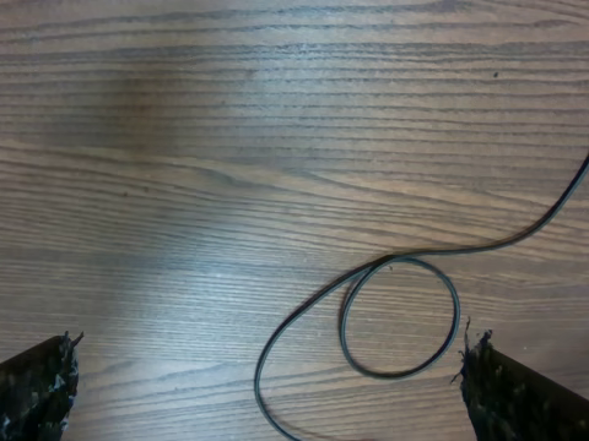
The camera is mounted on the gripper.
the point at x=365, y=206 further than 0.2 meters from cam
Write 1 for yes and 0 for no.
1
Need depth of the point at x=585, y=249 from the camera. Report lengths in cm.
approximately 34.0 centimeters
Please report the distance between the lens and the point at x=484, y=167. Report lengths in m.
approximately 0.297 meters
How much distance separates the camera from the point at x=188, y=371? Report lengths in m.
approximately 0.317 meters
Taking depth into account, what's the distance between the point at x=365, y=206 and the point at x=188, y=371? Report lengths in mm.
approximately 192 millimeters
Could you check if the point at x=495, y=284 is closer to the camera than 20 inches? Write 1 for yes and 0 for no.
1
